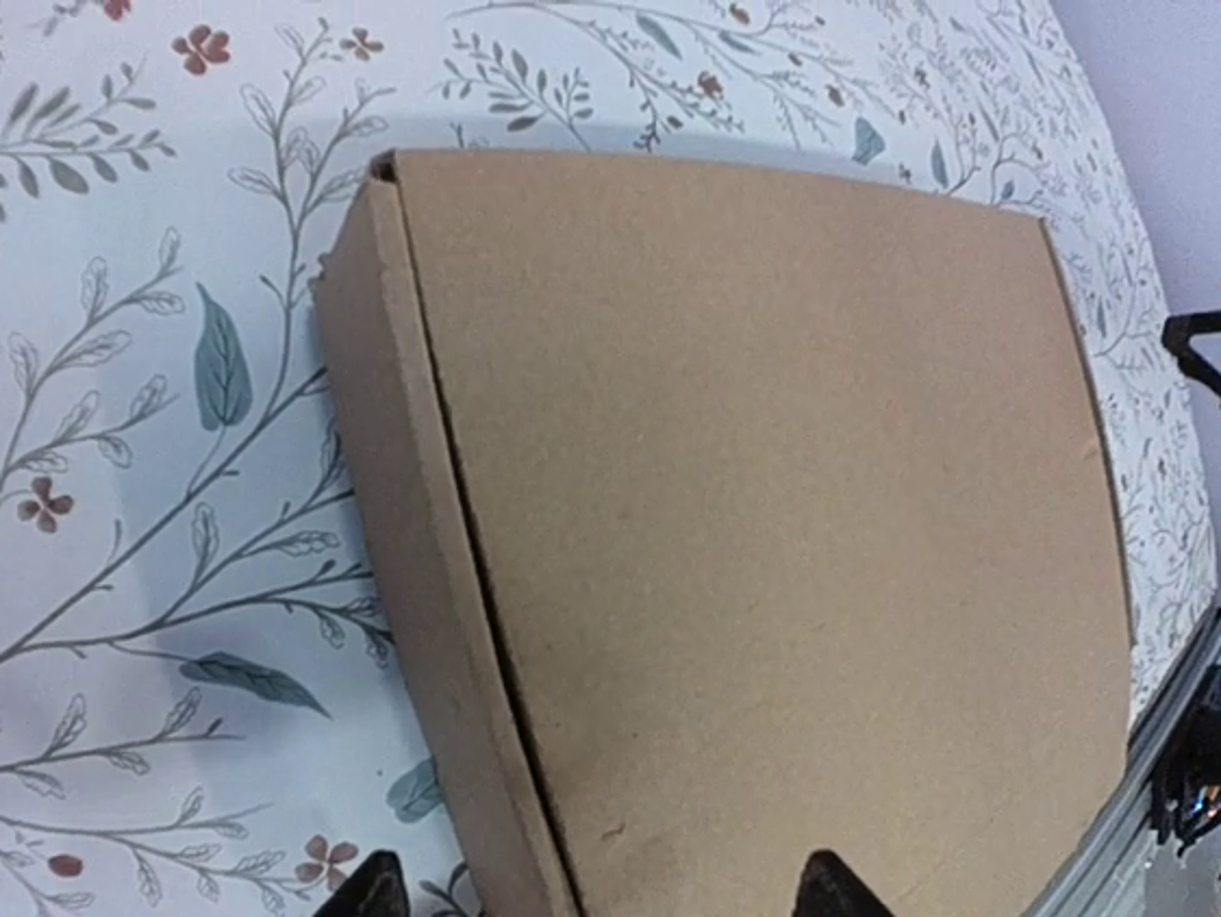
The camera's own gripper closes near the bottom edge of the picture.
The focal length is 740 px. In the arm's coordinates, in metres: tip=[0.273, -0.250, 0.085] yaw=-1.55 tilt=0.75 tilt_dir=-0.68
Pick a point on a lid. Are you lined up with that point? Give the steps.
Lid: at (761, 500)
Going straight down, the gripper lands at: (521, 840)
Gap right in the picture ≈ 0.050 m
Gap up in the picture ≈ 0.060 m
Picture right, in the arm's axes = (cos(yaw), sin(yaw)) = (cos(-1.55), sin(-1.55)) = (0.021, -1.000)
Picture up, in the arm's axes = (-sin(yaw), cos(yaw)) = (1.000, 0.021)
Move = gap right * picture right + gap up * picture up = 0.050 * (0.021, -1.000) + 0.060 * (1.000, 0.021) = (0.061, -0.049) m
Goal = tip + move = (0.273, -0.250) + (0.061, -0.049) = (0.334, -0.299) m
Distance to move = sqrt(0.061^2 + (-0.049)^2) = 0.078 m
Lined up (within 0.02 m)? 0.078 >= 0.02, so no
